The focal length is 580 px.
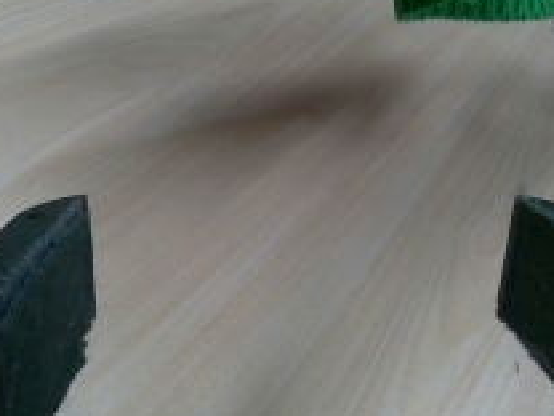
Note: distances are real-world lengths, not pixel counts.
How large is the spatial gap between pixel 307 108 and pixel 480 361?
0.137 metres

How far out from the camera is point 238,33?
12.09 inches

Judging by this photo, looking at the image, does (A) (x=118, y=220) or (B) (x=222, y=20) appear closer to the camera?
(A) (x=118, y=220)

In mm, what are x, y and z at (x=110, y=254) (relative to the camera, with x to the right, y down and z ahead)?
(-56, 16, 192)

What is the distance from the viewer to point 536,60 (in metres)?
0.385

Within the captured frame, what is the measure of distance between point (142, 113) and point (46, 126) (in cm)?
4.0

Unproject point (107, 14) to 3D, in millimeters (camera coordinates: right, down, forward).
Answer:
(-86, -98, 286)

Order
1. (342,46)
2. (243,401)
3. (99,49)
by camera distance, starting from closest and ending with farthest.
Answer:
(243,401) → (99,49) → (342,46)

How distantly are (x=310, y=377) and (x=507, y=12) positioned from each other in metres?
0.145

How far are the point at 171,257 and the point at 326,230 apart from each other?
0.063m

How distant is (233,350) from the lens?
0.181 meters

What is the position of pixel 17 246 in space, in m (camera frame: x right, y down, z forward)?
(-0.036, 0.005, 0.078)

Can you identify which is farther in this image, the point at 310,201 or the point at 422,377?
the point at 310,201

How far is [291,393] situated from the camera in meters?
0.177

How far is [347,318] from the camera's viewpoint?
7.96 inches

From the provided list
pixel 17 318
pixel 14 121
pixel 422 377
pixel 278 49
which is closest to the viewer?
pixel 17 318

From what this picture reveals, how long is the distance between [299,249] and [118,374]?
0.082m

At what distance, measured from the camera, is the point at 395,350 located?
199 millimetres

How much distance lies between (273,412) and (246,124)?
131mm

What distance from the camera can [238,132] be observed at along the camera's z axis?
0.253 meters

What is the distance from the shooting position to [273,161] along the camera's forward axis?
0.246m

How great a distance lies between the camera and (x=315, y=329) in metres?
0.195
